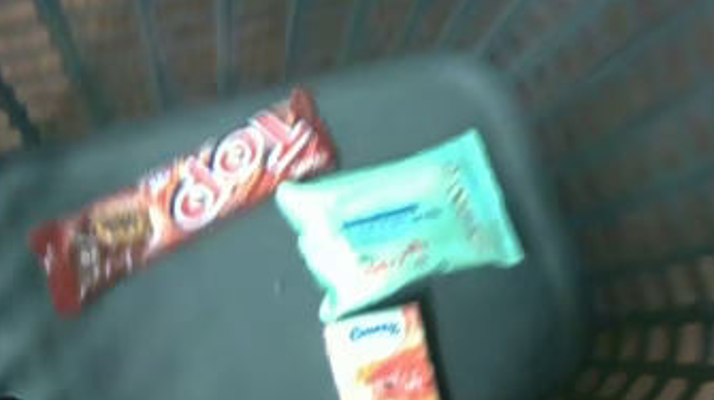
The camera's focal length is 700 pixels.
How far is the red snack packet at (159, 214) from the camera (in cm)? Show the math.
Real span ≈ 17.5 cm
Edges: (48, 274), (323, 128)
Span in pixels = √((323 - 48)² + (274 - 128)²) = 311 px
Distance from the camera = focal length · real span / span in pixels = 700 · 17.5 / 311 = 39.4 cm
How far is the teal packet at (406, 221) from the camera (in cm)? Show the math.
Real span ≈ 12.9 cm
Edges: (303, 254), (499, 192)
Span in pixels = √((499 - 303)² + (254 - 192)²) = 206 px
Distance from the camera = focal length · real span / span in pixels = 700 · 12.9 / 206 = 43.8 cm
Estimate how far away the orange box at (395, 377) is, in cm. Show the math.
Real span ≈ 5.3 cm
Edges: (339, 392), (432, 369)
Span in pixels = √((432 - 339)² + (392 - 369)²) = 96 px
Distance from the camera = focal length · real span / span in pixels = 700 · 5.3 / 96 = 38.6 cm
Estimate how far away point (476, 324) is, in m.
0.421
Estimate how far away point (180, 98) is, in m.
0.392
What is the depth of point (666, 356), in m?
0.360
